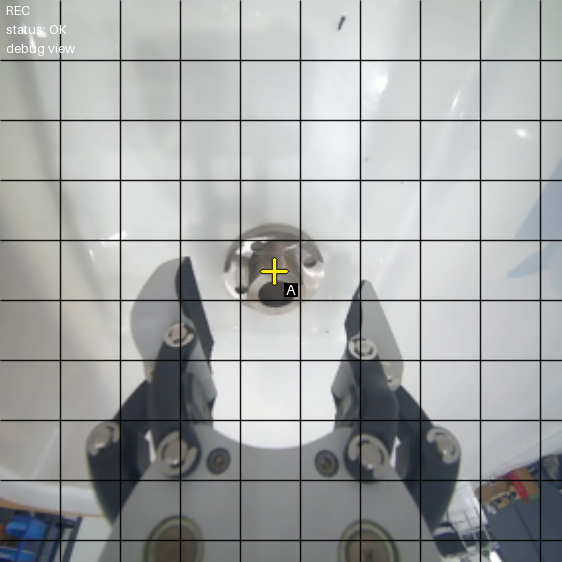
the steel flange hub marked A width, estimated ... 5.3 cm
